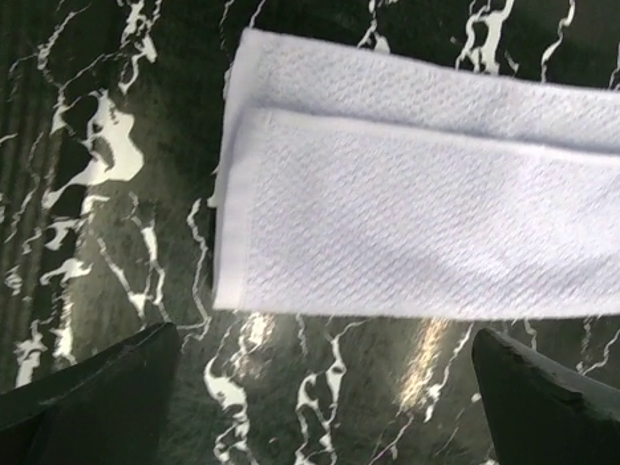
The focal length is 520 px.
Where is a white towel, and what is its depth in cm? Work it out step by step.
Position in the image: (393, 186)
Edges: (481, 318), (493, 77)
Apparent size = sqrt((493 - 481)**2 + (318 - 77)**2) = 241 px
True size ~ 12.8 cm
Distance = focal length * true size / apparent size = 520 * 12.8 / 241 = 27.6 cm
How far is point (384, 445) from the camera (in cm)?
32.6
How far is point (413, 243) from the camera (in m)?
0.269
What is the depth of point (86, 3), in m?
0.213
